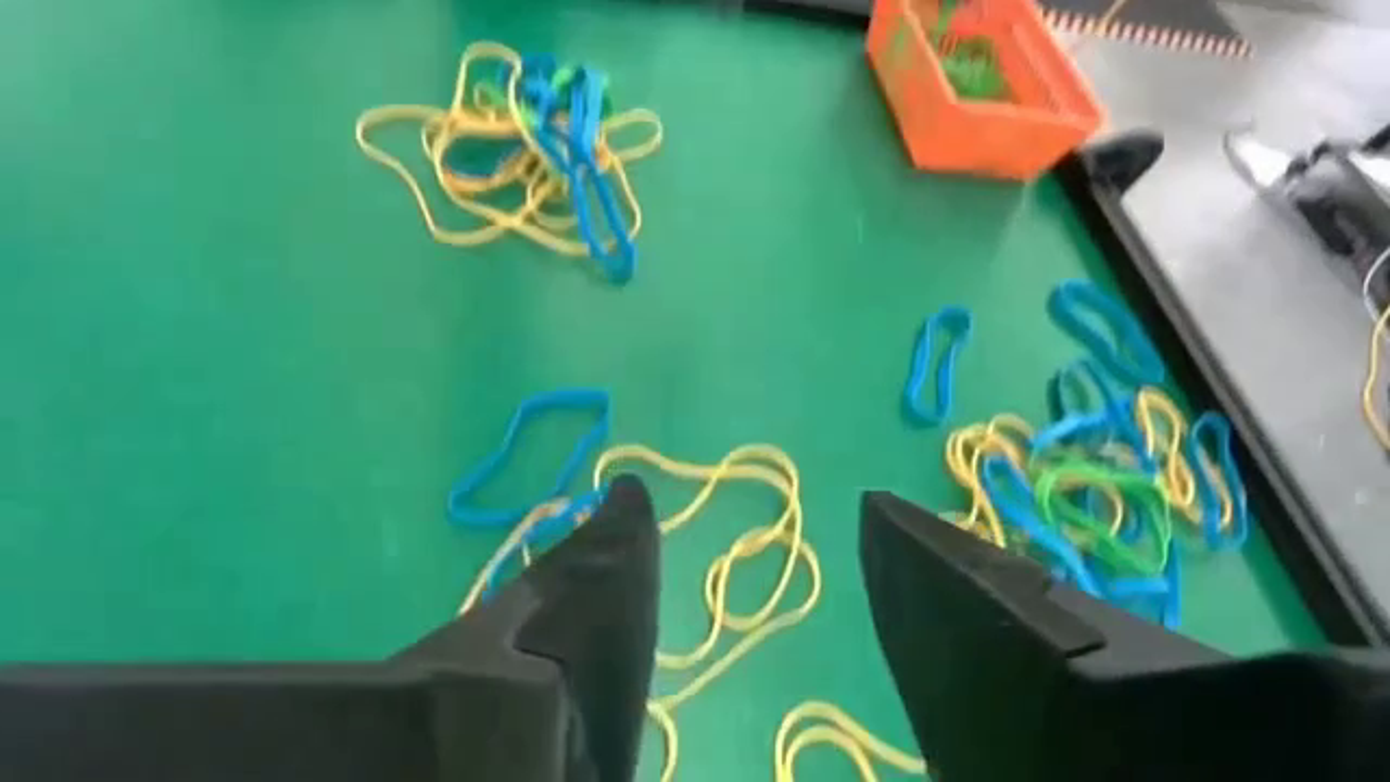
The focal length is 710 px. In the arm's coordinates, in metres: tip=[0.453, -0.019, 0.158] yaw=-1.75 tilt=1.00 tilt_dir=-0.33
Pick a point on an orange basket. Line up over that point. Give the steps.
Orange basket: at (1002, 137)
Going straight down, the gripper lands at: (626, 719)
Error right in the picture ~ 0.196 m
Error up in the picture ~ 0.321 m
Picture right, in the arm's axes = (cos(yaw), sin(yaw)) = (cos(-1.75), sin(-1.75)) = (-0.178, -0.984)
Picture up, in the arm's axes = (-sin(yaw), cos(yaw)) = (0.984, -0.178)
Move = error right * picture right + error up * picture up = 0.196 * (-0.178, -0.984) + 0.321 * (0.984, -0.178) = (0.281, -0.250) m
Target = tip + move = (0.453, -0.019) + (0.281, -0.250) = (0.734, -0.269) m
Distance to move = sqrt(0.281**2 + (-0.250)**2) = 0.376 m
Lined up before moving (within 0.02 m)? 0.376 >= 0.02, so no
